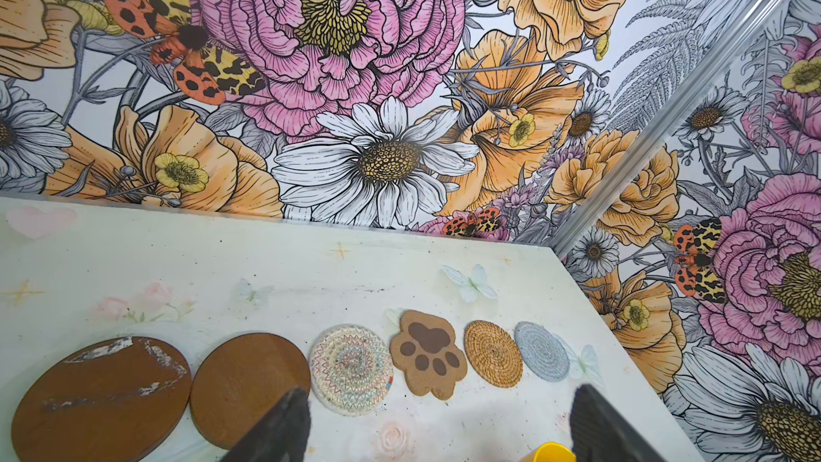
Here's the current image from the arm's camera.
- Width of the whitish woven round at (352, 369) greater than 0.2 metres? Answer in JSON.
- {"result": false}
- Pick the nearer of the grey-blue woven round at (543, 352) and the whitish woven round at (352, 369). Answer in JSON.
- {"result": "whitish woven round"}
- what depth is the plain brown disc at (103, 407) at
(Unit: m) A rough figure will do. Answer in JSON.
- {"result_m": 0.28}
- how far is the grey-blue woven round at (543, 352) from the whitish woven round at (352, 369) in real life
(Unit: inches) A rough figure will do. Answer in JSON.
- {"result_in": 14}
